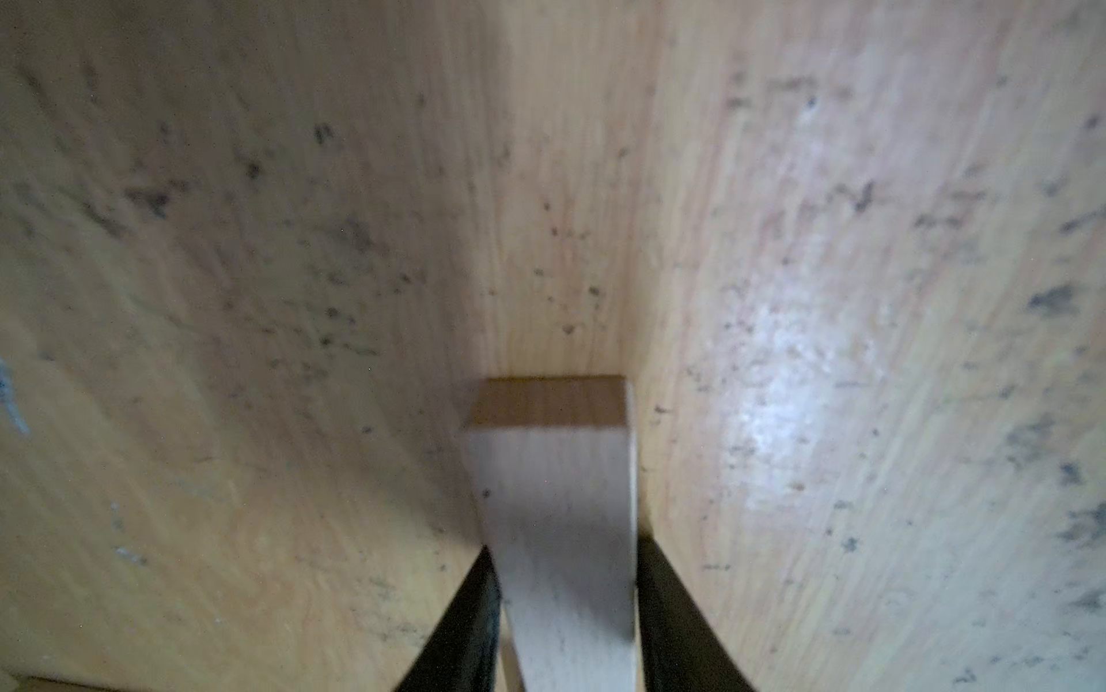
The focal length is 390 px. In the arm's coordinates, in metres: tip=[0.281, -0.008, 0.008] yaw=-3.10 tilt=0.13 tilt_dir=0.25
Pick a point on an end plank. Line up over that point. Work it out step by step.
End plank: at (557, 508)
Going straight down, the gripper lands at: (557, 565)
Gap right in the picture ≈ 0.001 m
Gap up in the picture ≈ 0.031 m
Picture right, in the arm's axes = (cos(yaw), sin(yaw)) = (cos(-3.10), sin(-3.10)) = (-0.999, -0.042)
Picture up, in the arm's axes = (-sin(yaw), cos(yaw)) = (0.042, -0.999)
Move = gap right × picture right + gap up × picture up = 0.001 × (-0.999, -0.042) + 0.031 × (0.042, -0.999) = (0.000, -0.031) m
Target = tip + move = (0.281, -0.008) + (0.000, -0.031) = (0.281, -0.039) m
Distance to move = √(0.000² + (-0.031)²) = 0.031 m
Lined up to begin with (within 0.02 m)? 0.031 ≥ 0.02, so no
